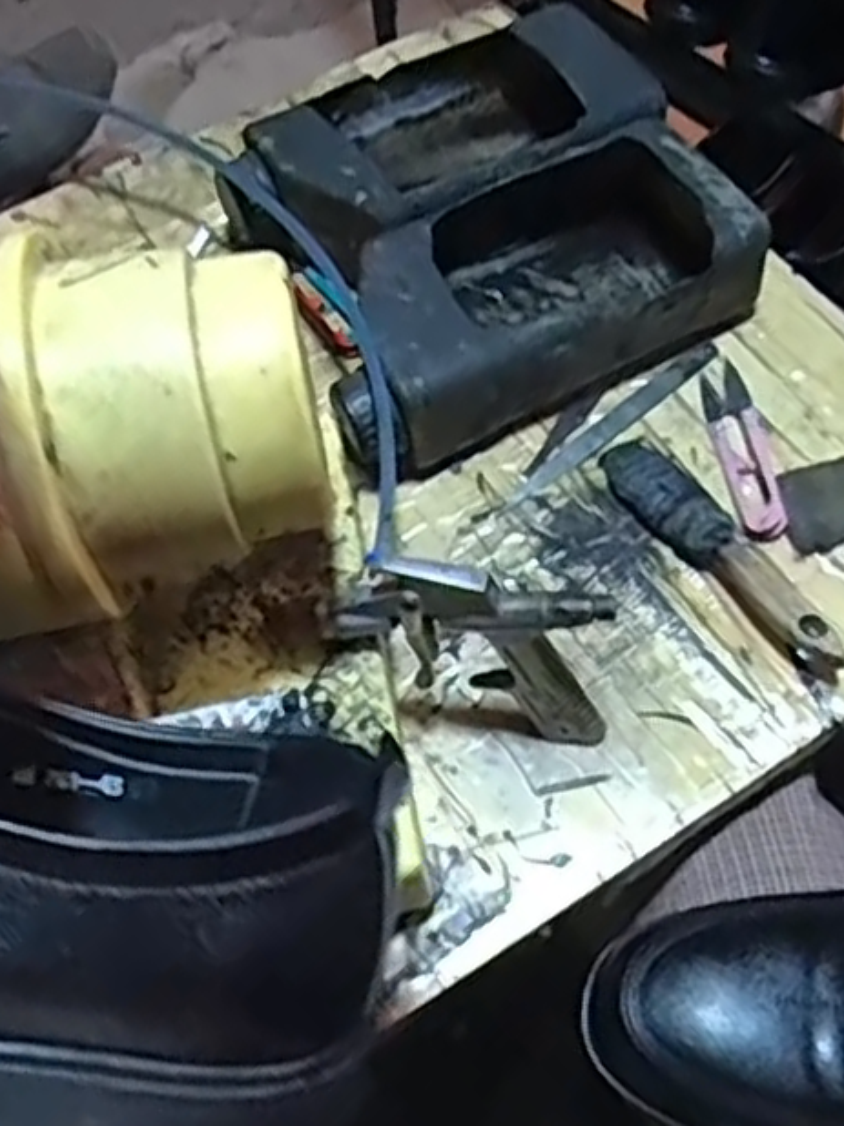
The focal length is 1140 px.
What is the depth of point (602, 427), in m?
0.558
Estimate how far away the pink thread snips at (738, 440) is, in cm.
54.5
